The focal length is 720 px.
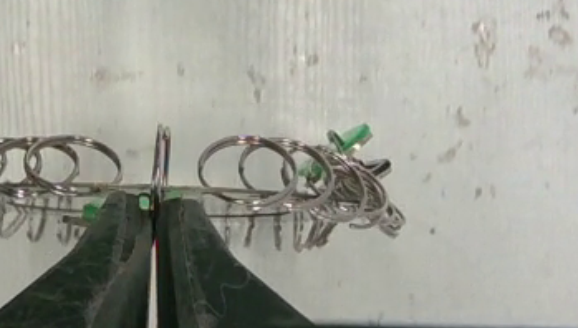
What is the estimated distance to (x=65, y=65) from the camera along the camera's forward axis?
0.984 ft

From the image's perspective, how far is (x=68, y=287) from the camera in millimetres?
90

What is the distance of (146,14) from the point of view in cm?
30.4

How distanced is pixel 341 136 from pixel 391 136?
0.021 m

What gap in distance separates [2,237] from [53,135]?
5.0 centimetres

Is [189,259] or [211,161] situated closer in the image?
[189,259]

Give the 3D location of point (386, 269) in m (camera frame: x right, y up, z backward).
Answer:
(0.040, -0.045, -0.323)

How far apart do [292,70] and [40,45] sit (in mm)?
110

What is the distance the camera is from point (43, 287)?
0.091m

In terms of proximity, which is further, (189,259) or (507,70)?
(507,70)

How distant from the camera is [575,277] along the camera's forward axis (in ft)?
1.099

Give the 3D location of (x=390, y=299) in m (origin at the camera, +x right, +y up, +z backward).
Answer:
(0.042, -0.057, -0.324)

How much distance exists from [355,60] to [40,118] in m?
0.138

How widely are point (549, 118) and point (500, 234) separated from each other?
2.12 inches

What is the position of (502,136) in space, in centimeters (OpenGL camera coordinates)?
(9.0, 1.2, -32.8)

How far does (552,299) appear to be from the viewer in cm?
33.4

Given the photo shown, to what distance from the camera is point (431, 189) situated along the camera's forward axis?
1.064ft

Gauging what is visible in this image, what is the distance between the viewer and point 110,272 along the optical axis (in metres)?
0.097

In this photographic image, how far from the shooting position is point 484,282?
329 millimetres

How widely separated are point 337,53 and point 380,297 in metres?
0.106
